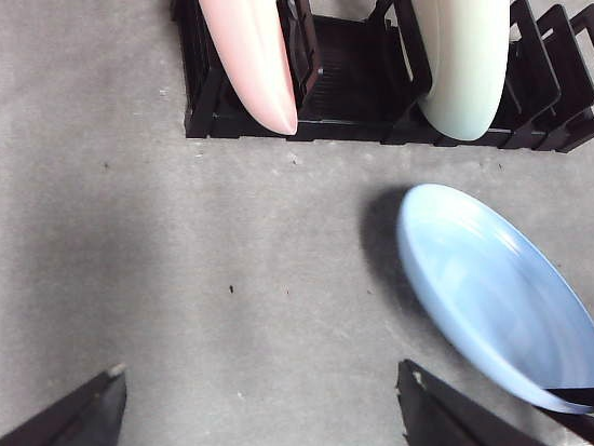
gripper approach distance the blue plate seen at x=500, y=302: 10 inches.
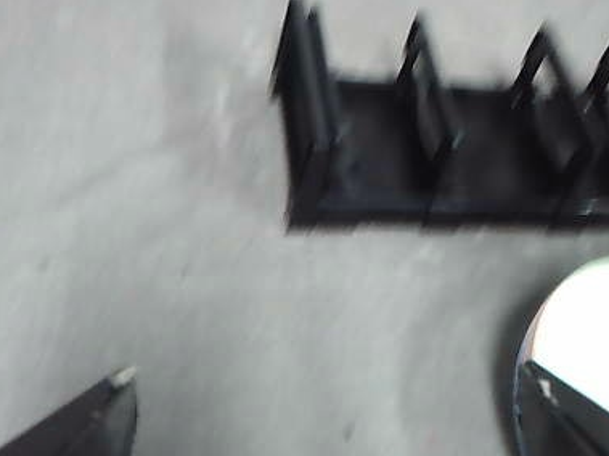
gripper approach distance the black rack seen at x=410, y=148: 14 inches.
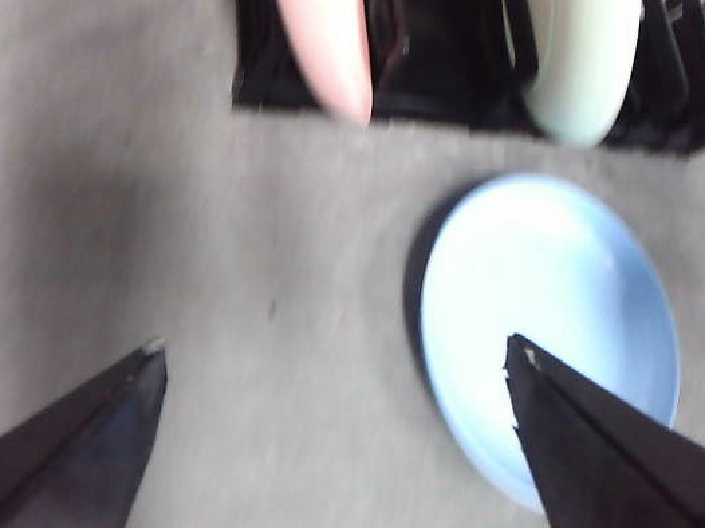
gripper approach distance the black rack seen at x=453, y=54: 13 inches.
